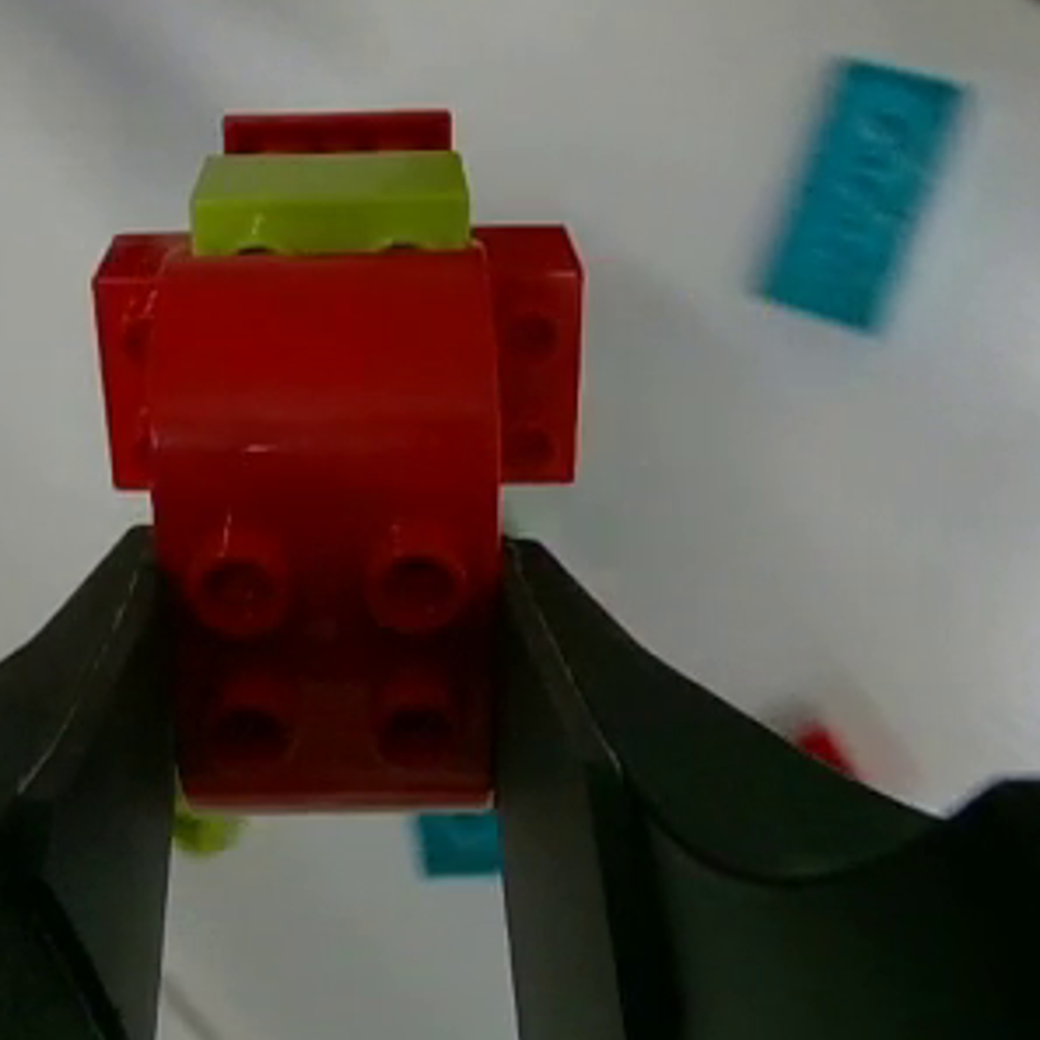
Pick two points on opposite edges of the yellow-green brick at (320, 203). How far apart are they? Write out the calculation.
Real size: about 3.0 cm
Opposite edges: (193, 206), (466, 200)
Size in pixels = sqrt((466 - 193)^2 + (206 - 200)^2) = 273 px
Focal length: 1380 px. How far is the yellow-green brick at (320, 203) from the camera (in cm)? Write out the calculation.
Depth = focal length * real size / size in pixels = 1380 * 3.0 / 273 = 15.2 cm
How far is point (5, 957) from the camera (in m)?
0.07
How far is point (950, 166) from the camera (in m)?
0.34
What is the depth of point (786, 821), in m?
0.07
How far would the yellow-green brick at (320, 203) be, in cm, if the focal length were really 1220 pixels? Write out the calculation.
Depth = focal length * real size / size in pixels = 1220 * 3.0 / 273 = 13.4 cm
